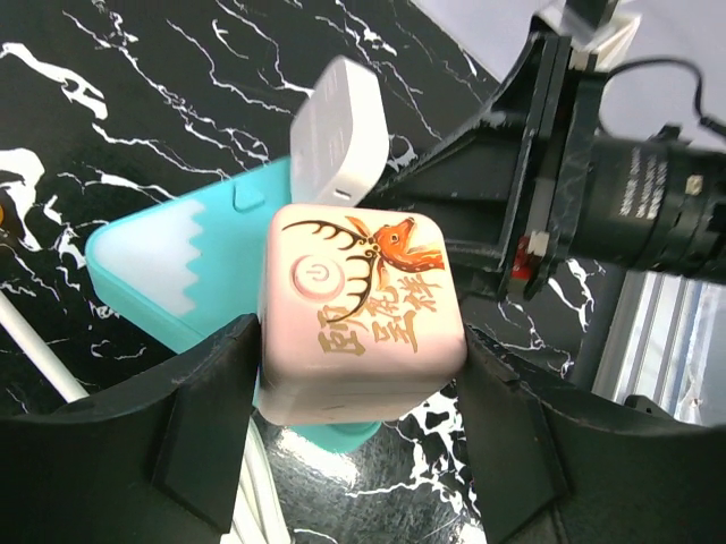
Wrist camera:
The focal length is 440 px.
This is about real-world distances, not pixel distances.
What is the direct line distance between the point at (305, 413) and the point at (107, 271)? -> That's roughly 8.9 cm.
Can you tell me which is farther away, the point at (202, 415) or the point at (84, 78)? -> Farther: the point at (84, 78)
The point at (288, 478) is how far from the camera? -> It's 22.7 cm away.
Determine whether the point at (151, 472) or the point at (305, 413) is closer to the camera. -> It's the point at (151, 472).
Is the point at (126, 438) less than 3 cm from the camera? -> no
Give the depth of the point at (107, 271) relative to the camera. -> It's 15.6 cm away.
